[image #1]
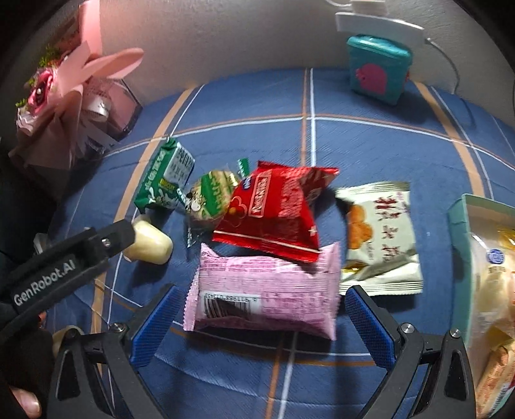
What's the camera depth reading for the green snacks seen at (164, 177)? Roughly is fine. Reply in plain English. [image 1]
Relative to the camera, the green snacks seen at (164, 177) sit at a depth of 7 inches.

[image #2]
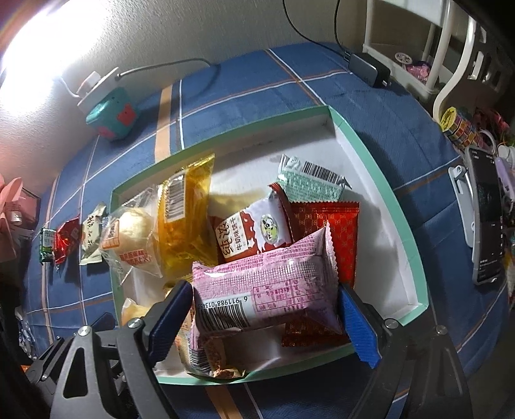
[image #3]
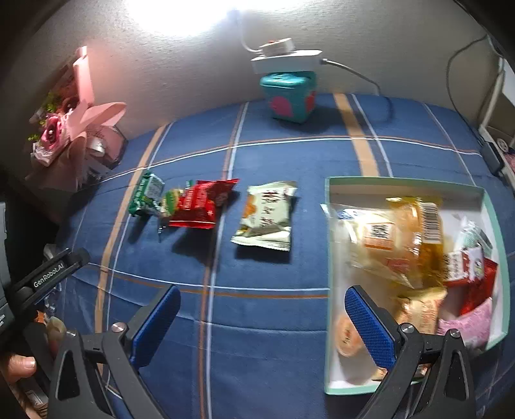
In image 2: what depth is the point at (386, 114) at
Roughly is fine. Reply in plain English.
As far as I can tell, the point at (386, 114) is 9 inches from the camera.

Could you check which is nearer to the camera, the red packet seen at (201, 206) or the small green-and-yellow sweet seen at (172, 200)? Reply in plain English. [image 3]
Comparing how far the red packet seen at (201, 206) and the small green-and-yellow sweet seen at (172, 200) are from the camera, the nearer is the red packet.

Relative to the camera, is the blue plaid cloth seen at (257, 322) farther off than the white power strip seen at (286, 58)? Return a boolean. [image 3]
False

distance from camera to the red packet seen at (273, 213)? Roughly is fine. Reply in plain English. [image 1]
Seen from the camera, the red packet seen at (273, 213) lies at a depth of 5 inches.

